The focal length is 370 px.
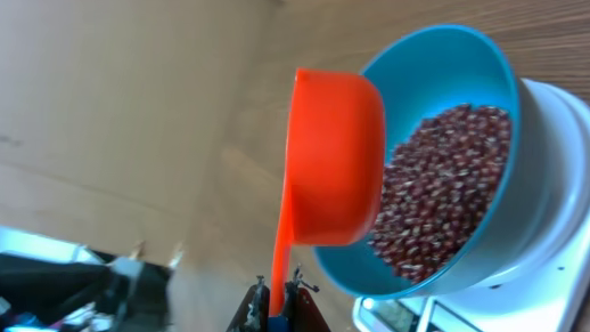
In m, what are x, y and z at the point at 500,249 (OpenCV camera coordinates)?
(0.098, 0.040, 0.177)

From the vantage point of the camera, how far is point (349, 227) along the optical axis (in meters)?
0.12

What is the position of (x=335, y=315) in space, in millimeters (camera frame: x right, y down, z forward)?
(41, 151, 373)

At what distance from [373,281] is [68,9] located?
854mm

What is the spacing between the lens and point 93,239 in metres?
0.94

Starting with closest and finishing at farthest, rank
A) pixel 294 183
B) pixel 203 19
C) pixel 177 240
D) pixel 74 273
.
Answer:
1. pixel 294 183
2. pixel 74 273
3. pixel 203 19
4. pixel 177 240

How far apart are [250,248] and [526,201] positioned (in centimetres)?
48.9

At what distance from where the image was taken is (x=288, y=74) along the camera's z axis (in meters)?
0.72

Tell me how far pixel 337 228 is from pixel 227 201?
69.3cm

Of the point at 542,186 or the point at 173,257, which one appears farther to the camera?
the point at 173,257

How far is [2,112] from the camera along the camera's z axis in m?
0.79

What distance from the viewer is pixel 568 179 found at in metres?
0.19

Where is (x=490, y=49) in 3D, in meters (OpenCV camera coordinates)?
(0.097, -0.057, 0.184)

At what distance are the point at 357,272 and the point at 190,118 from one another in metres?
0.79

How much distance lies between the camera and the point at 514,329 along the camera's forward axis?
8.14 inches

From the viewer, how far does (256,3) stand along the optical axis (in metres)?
0.91

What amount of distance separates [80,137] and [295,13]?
1.886ft

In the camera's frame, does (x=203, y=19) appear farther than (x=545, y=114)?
Yes

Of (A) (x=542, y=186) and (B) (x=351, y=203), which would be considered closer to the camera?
(B) (x=351, y=203)

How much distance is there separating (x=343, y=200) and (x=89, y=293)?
0.756 feet

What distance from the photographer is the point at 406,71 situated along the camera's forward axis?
0.27 m

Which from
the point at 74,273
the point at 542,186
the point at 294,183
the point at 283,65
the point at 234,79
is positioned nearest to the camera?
the point at 294,183

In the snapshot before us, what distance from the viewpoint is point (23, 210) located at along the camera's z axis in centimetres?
85.9
